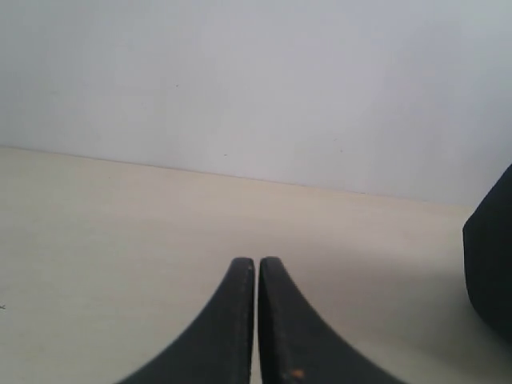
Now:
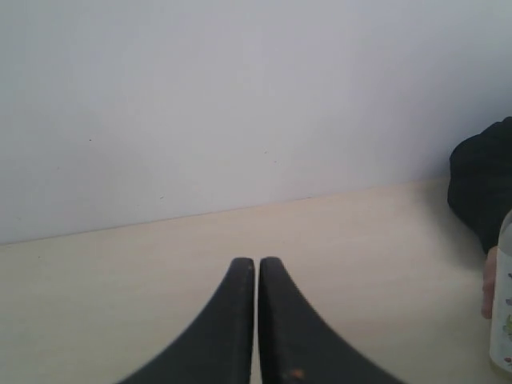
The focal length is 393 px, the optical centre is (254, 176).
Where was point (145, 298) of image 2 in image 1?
[195, 249]
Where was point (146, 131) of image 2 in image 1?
[230, 96]
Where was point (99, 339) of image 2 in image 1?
[151, 274]
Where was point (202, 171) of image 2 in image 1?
[270, 146]
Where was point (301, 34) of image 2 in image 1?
[406, 40]
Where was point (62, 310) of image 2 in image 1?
[125, 238]
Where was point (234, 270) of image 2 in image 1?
on the gripper
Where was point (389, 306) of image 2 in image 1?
[411, 329]
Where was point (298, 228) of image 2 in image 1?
[344, 225]
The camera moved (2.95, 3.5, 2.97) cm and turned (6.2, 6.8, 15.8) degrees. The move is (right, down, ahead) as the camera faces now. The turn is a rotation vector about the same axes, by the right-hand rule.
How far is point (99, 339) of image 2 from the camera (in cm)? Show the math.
In image 1: (151, 274)
Lens distortion: small
Corrected for the turn = (151, 274) rotated by (-6.2, -6.8, -15.8) degrees = (134, 358)
Disparity in x = 134 - 99 = 35 px
Pixels from centre = 134 - 254 = -120 px
Depth = (focal length · move right - pixels from centre · move ahead) / disparity = (393 · 2.95 - (-120) · 2.97) / 35 = (1159.35 - (-356.4)) / 35 = 1515.75 / 35 = 43.3 cm
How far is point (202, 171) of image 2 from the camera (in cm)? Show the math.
In image 1: (270, 146)
Lens distortion: small
Corrected for the turn = (270, 146) rotated by (-6.2, -6.8, -15.8) degrees = (221, 191)
Disparity in y = 191 - 171 = 20 px
Pixels from centre = 191 - 176 = 15 px
Depth = (focal length · move down - pixels from centre · move ahead) / disparity = (393 · 3.5 - 15 · 2.97) / 20 = (1375.5 - 44.55) / 20 = 1330.95 / 20 = 66.5 cm
